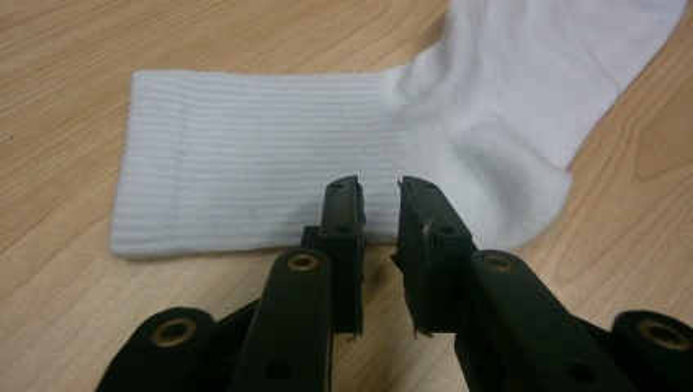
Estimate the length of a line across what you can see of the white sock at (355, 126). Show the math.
True span: about 18.1 cm
Opposite edges: (128, 132), (596, 121)
Apparent span = sqrt((596 - 128)^2 + (132 - 121)^2) = 468 px
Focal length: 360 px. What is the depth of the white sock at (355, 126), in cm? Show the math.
Distance = focal length * true span / apparent span = 360 * 18.1 / 468 = 13.9 cm
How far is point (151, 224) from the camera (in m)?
0.11
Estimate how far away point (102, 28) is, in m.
0.15
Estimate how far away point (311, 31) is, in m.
0.16
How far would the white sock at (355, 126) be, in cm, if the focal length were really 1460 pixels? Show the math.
Distance = focal length * true span / apparent span = 1460 * 18.1 / 468 = 56.5 cm
